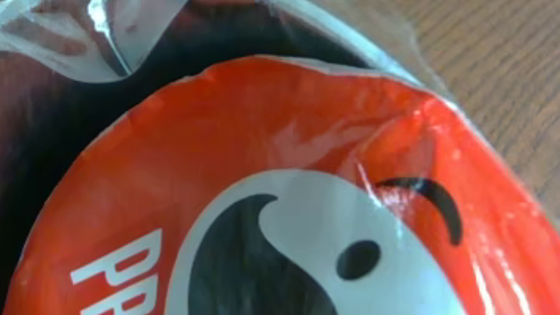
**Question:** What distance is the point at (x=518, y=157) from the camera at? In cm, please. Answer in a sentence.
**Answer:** I'd say 17.6cm.

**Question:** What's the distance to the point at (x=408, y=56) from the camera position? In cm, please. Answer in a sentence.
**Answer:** It's about 18.5cm away.

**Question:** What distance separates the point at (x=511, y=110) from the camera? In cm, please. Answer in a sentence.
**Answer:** It's roughly 18.4cm from the lens.

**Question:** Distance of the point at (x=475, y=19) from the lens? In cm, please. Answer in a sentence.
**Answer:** The camera is 19.9cm from the point at (x=475, y=19).

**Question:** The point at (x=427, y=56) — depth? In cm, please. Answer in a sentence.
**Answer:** Its depth is about 18.7cm.

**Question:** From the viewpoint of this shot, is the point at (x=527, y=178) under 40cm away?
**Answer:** Yes

